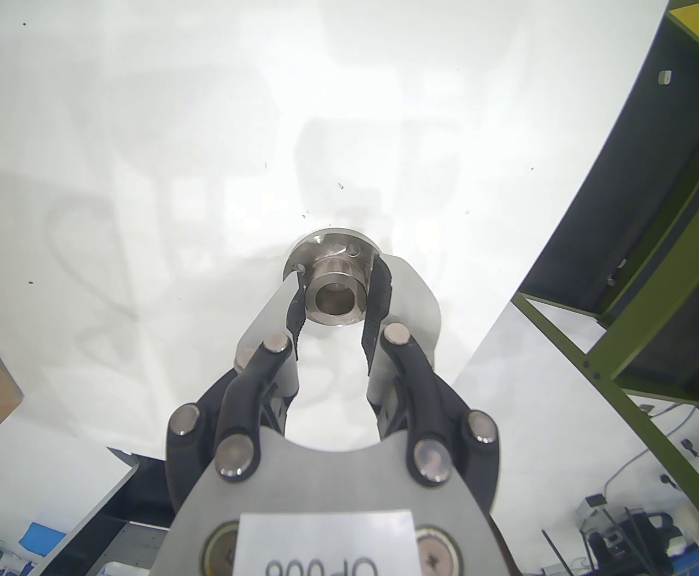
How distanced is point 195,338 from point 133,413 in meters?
0.116

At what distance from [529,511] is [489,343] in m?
1.680

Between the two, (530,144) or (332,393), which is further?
(332,393)

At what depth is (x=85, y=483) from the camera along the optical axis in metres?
1.386

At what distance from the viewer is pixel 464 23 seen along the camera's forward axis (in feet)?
0.285

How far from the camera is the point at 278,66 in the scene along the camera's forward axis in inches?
3.80

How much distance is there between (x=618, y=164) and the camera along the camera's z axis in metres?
0.533

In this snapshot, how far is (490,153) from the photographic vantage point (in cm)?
10.9

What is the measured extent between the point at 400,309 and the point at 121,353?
196mm

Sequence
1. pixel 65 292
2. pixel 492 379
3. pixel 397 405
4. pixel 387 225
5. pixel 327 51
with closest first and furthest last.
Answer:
pixel 397 405
pixel 327 51
pixel 387 225
pixel 65 292
pixel 492 379

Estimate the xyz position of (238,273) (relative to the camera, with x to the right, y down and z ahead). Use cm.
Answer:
(-5.6, -0.4, 14.2)

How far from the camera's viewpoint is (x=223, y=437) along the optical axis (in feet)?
0.204

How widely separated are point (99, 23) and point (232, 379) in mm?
147

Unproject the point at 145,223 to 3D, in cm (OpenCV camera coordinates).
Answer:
(-9.9, -2.9, 13.0)

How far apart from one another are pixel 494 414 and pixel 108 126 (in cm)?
144.6

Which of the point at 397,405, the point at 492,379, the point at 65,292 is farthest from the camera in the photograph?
the point at 492,379

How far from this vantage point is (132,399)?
200 mm

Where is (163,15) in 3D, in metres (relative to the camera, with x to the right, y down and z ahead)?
(-0.067, -0.100, 0.088)

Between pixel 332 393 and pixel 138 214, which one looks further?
pixel 332 393

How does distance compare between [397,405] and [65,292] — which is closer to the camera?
[397,405]

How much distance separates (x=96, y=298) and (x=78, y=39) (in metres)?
0.133

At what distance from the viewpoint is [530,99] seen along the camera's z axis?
9.8 cm

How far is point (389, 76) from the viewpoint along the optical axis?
0.097 meters
